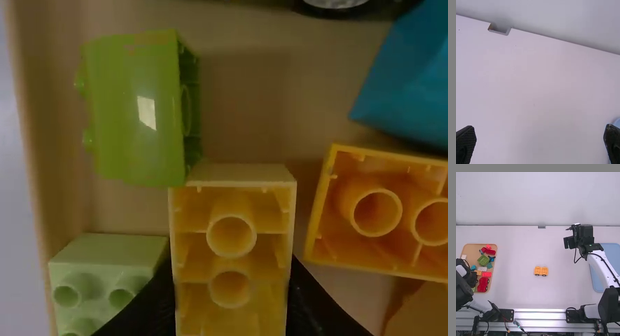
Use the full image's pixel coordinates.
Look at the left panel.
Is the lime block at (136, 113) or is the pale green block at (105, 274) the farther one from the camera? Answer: pale green block
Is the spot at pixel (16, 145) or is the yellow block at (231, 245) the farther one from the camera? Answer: spot at pixel (16, 145)
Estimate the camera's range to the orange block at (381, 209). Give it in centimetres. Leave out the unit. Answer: 8.1
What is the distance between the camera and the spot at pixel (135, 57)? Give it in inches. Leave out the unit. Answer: 2.4
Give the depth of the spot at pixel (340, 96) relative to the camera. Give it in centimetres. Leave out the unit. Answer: 9.0
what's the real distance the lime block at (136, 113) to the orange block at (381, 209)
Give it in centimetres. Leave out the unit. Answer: 7.3
